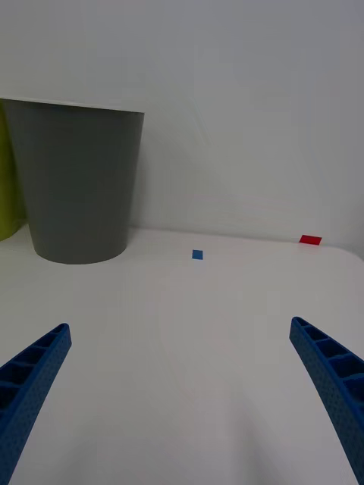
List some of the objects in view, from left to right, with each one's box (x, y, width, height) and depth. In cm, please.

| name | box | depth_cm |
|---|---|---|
| gray plastic bin | [4, 100, 140, 164] | 39.2 |
| blue square sticker | [192, 250, 11, 10] | 53.9 |
| red tape piece | [300, 235, 22, 11] | 64.3 |

